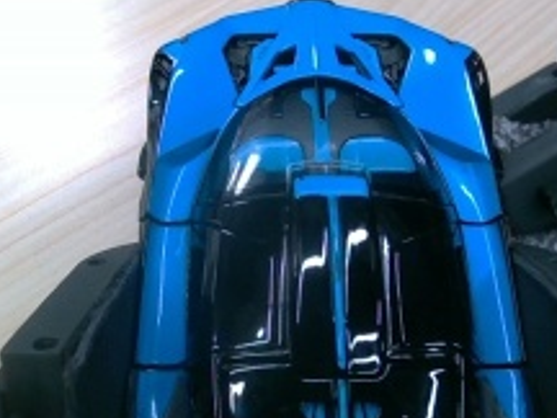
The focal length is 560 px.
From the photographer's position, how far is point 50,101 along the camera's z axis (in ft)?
0.930

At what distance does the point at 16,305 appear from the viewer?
0.215m

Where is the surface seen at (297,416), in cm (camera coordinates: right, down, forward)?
(0.3, 2.7, 7.2)

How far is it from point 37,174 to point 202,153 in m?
0.189

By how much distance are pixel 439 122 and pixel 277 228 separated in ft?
0.116

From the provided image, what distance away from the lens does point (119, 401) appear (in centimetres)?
7.8

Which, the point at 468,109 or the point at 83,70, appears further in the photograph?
the point at 83,70

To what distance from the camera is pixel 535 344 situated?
0.081 metres

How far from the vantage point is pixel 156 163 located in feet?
0.307

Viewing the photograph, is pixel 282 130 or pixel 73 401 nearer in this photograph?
pixel 73 401

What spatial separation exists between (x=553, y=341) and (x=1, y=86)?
288 mm

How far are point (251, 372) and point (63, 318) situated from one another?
0.084ft

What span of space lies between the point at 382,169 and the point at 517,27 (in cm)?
31.7

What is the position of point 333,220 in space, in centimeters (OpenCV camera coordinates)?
(0.8, 0.2, 8.2)

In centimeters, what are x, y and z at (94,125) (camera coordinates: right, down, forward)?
(-9.1, -4.1, 27.6)

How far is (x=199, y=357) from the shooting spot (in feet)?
0.256

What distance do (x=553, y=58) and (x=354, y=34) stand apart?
28.3cm

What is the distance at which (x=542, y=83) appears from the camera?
144 mm

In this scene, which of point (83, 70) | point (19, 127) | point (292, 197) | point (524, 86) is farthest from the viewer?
point (83, 70)

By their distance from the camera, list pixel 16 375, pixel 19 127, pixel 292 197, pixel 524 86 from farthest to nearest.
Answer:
pixel 19 127 → pixel 524 86 → pixel 292 197 → pixel 16 375

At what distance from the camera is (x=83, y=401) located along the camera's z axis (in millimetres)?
66

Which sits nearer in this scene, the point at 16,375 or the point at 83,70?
the point at 16,375

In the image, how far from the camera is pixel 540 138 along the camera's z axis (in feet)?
0.429
